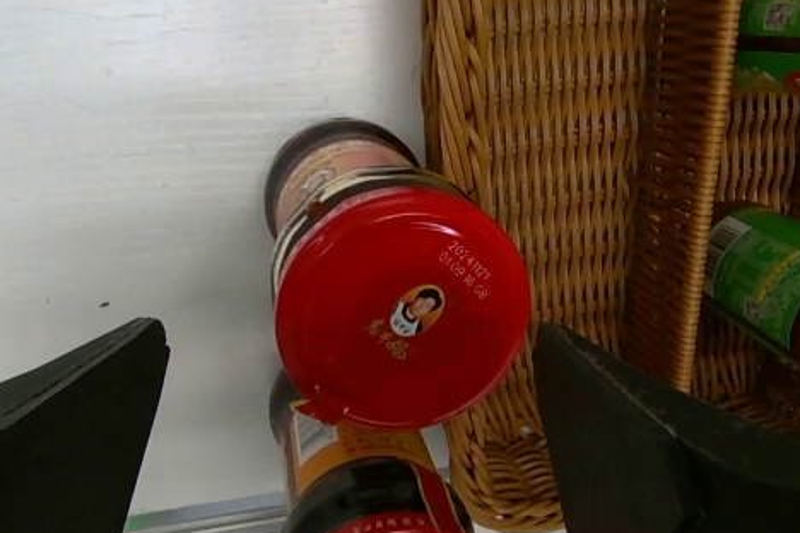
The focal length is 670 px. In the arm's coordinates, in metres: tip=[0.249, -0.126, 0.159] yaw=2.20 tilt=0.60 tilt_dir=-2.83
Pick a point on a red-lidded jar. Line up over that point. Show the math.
Red-lidded jar: at (400, 286)
Going straight down, the gripper lands at: (336, 313)
Gap right in the picture ≈ 0.016 m
Gap up in the picture ≈ 0.006 m
Picture right, in the arm's axes = (cos(yaw), sin(yaw)) = (cos(2.20), sin(2.20)) = (-0.589, 0.808)
Picture up, in the arm's axes = (-sin(yaw), cos(yaw)) = (-0.808, -0.589)
Move = gap right * picture right + gap up * picture up = 0.016 * (-0.589, 0.808) + 0.006 * (-0.808, -0.589) = (-0.014, 0.009) m
New position = tip + move = (0.249, -0.126) + (-0.014, 0.009) = (0.235, -0.117) m
Length of the move = sqrt((-0.014)^2 + 0.009^2) = 0.017 m
Lined up before the move (within 0.02 m)? 0.017 < 0.02, so yes
